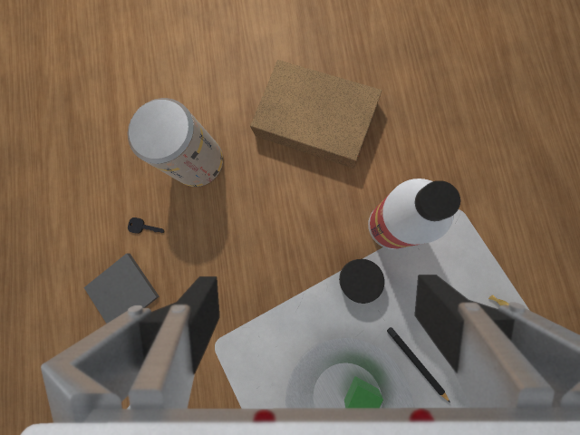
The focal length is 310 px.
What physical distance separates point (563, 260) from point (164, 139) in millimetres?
480

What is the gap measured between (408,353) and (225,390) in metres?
0.228

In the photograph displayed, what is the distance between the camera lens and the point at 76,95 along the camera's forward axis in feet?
1.559

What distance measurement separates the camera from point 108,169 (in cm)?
45.2

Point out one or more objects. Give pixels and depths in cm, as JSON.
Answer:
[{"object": "can", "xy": [174, 142], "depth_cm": 32.7}, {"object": "cylinder", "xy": [362, 281], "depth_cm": 37.1}, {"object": "pencil", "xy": [417, 363], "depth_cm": 36.8}, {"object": "tile", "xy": [120, 288], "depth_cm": 41.7}, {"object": "plate", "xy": [338, 372], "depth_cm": 37.8}, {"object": "bottle", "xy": [414, 214], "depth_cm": 26.1}]

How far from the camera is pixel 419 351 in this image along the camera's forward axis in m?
0.376

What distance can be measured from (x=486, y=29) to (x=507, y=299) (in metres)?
0.357

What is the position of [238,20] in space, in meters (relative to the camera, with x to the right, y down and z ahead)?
(-0.076, -0.293, 0.466)

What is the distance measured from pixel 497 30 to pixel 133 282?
1.950 ft

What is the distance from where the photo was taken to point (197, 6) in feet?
1.564

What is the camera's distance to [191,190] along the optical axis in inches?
17.11

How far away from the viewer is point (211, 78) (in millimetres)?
457

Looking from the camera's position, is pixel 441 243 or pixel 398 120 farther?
pixel 398 120

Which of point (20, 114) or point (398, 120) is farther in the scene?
point (20, 114)

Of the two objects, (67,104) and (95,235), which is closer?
(95,235)

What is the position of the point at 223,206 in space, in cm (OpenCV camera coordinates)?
(-9.1, -1.5, 42.7)

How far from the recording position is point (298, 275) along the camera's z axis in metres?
0.403

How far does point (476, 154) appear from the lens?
403 millimetres
